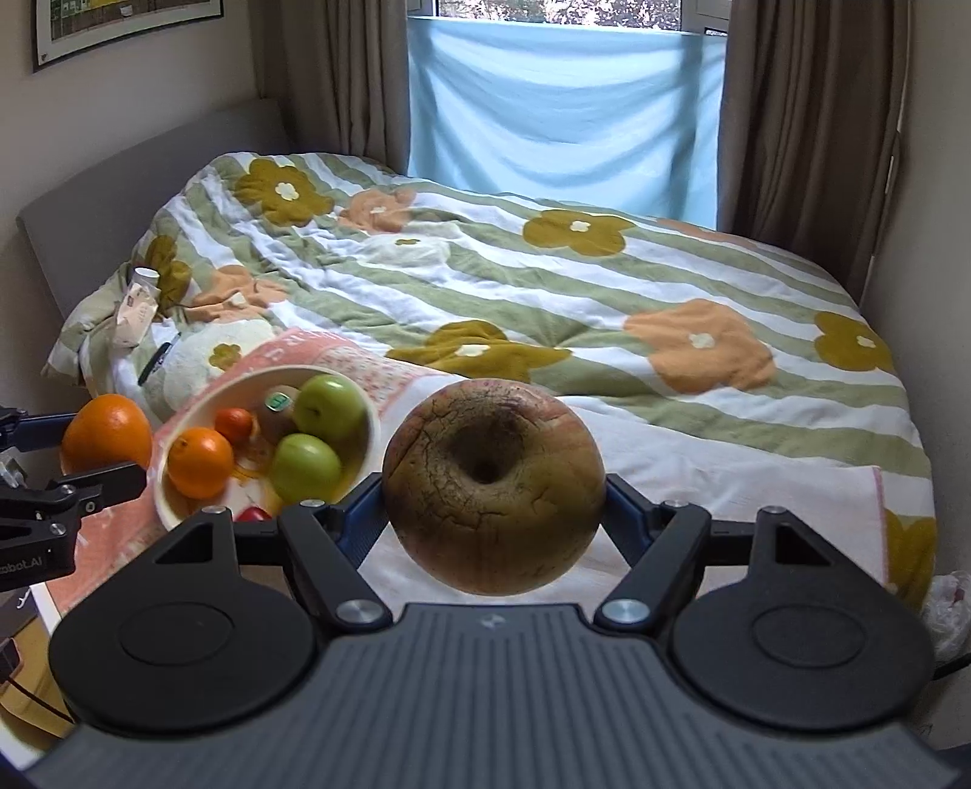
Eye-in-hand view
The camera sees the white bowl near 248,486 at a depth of 31.9 centimetres.
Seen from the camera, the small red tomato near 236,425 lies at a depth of 33.6 centimetres.
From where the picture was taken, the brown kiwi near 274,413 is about 33.5 centimetres away.
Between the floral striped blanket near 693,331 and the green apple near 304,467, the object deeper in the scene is the floral striped blanket.
